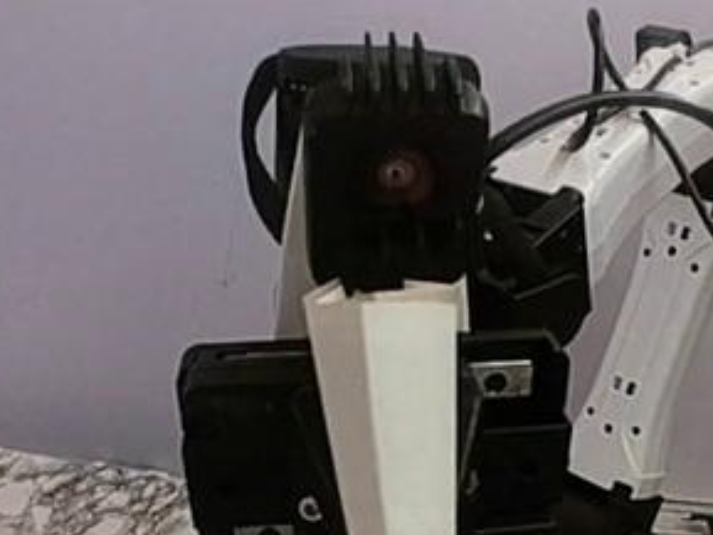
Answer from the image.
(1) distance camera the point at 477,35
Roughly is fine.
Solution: Somewhere near 67 centimetres.
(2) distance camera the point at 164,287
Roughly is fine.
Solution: Somewhere near 77 centimetres.
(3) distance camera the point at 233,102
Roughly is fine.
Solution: Somewhere near 71 centimetres.
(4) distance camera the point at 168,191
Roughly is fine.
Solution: Somewhere near 74 centimetres.
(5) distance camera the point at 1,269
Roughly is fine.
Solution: Somewhere near 79 centimetres.
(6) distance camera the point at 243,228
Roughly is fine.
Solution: Somewhere near 74 centimetres.
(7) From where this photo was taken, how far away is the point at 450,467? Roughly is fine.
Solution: That's 17 centimetres.
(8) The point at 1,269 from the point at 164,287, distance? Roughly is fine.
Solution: 18 centimetres or so.
